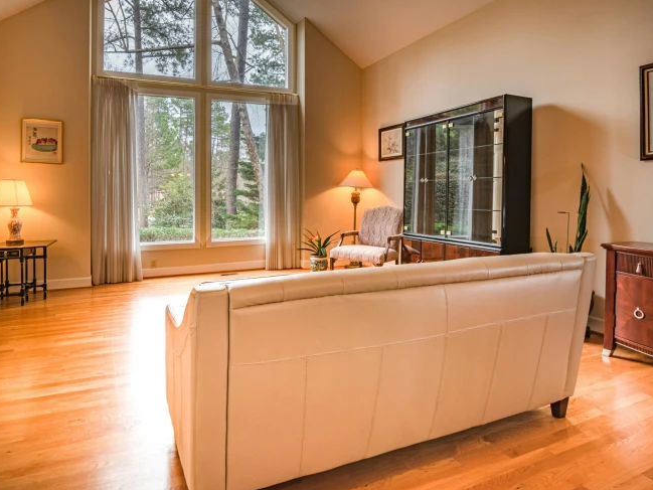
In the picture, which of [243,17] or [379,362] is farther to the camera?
[243,17]

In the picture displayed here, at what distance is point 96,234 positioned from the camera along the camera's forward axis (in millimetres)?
5457

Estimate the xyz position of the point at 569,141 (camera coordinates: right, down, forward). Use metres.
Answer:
(2.00, -0.85, 3.82)

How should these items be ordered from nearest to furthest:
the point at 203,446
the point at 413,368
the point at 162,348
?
the point at 203,446, the point at 413,368, the point at 162,348

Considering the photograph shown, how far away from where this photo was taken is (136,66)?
225 inches

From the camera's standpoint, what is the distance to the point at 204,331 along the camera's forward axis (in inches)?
54.3

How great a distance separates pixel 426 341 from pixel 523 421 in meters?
0.90

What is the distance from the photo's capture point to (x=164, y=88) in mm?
5861

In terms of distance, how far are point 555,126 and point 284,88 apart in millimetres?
3878

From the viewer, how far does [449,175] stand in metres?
4.56

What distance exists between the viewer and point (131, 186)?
562 centimetres

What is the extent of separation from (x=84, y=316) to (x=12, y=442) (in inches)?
88.7

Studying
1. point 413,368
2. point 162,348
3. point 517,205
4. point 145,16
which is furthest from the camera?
point 145,16

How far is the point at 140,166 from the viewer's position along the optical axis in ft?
19.1

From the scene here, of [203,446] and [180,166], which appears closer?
[203,446]

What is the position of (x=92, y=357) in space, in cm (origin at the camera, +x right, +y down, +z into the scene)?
(-157, 75, 310)

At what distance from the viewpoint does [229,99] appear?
6.25m

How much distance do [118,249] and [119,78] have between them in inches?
80.6

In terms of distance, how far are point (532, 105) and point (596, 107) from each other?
0.61 metres

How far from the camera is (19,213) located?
5043 millimetres

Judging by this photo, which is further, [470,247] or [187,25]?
[187,25]

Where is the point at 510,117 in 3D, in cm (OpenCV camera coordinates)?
(156, -109, 394)

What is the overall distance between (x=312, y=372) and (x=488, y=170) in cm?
315
